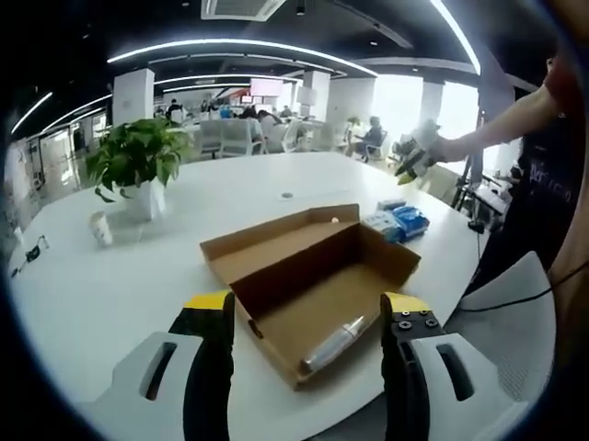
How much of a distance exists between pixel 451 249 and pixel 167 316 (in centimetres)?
73.2

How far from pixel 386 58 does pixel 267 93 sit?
3.242m

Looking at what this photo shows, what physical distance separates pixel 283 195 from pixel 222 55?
5.504 meters

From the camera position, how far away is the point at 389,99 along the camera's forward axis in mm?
4331

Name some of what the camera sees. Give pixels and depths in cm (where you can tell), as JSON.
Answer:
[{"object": "potted plant", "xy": [138, 160]}, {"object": "small cup", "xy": [98, 227]}, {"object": "brown cardboard shoe box", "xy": [312, 275], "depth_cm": 34.9}, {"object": "blue packs", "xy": [398, 220], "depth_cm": 48.8}, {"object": "round white table", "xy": [110, 294]}]

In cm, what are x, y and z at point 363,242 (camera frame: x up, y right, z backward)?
(-6.0, 13.0, -39.8)

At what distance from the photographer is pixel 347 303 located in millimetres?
314

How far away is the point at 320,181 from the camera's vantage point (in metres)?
0.833

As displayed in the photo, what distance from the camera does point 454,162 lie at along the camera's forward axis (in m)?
0.387

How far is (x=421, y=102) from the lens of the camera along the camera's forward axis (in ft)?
12.155

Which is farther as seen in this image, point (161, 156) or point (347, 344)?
point (161, 156)

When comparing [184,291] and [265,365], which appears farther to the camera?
[184,291]

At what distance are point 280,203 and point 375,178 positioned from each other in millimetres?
578

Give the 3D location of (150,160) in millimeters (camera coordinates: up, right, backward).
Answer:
(139, -397, -380)

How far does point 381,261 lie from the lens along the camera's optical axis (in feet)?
1.229

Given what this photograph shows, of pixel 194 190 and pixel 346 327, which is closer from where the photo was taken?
pixel 346 327

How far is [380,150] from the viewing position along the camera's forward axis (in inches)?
158.32

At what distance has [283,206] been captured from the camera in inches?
23.86
